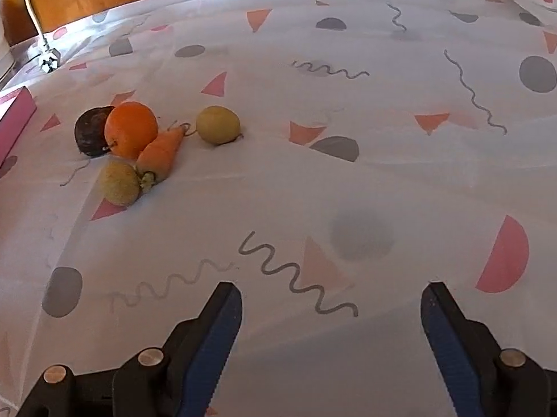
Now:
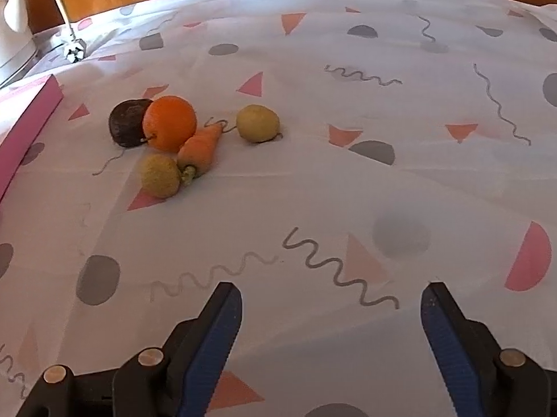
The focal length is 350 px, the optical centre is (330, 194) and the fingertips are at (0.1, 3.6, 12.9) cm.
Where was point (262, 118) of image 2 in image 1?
[220, 119]
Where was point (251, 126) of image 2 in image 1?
[210, 129]
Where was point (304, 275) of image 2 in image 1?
[259, 282]
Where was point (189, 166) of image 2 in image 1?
[147, 173]
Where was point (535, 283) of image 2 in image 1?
[511, 283]
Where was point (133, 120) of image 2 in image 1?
[97, 128]
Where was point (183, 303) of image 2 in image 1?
[141, 313]
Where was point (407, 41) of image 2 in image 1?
[377, 31]
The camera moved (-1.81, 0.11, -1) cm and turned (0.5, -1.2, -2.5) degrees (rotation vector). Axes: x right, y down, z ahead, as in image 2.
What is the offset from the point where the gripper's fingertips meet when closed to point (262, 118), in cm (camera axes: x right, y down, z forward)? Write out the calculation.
Same point in image 1: (220, 119)
Lens distortion: too large to triangulate
Estimated depth ≈ 22.0 cm
Right of the camera ≈ -4.4 cm
Down from the camera ≈ -4.9 cm
Offset = (right, down, depth) − fingertips = (-4.4, -4.9, 22.0) − (0.1, 3.6, 12.9) = (-4.5, -8.5, 9.1) cm
Is that point where the fingertips would close? no
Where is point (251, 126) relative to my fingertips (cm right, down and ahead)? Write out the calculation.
Same point in image 1: (210, 129)
Lens distortion: too large to triangulate
Estimated depth ≈ 21.9 cm
Right of the camera ≈ -5.1 cm
Down from the camera ≈ -4.3 cm
Offset = (right, down, depth) − fingertips = (-5.1, -4.3, 21.9) − (0.1, 3.6, 12.9) = (-5.2, -7.9, 9.0) cm
Is that point where the fingertips would close? no
